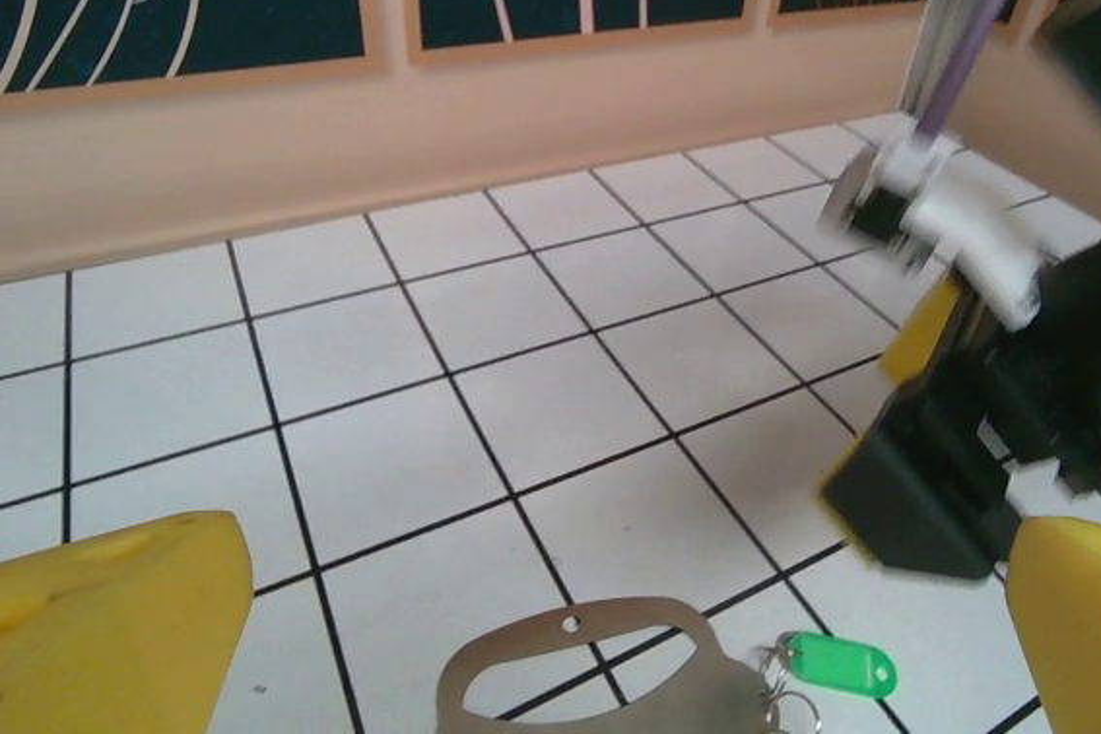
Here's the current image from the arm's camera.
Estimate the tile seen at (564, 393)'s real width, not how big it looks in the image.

about 9.1 centimetres

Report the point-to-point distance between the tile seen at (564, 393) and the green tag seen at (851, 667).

about 21.2 centimetres

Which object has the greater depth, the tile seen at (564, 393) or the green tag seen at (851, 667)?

the tile

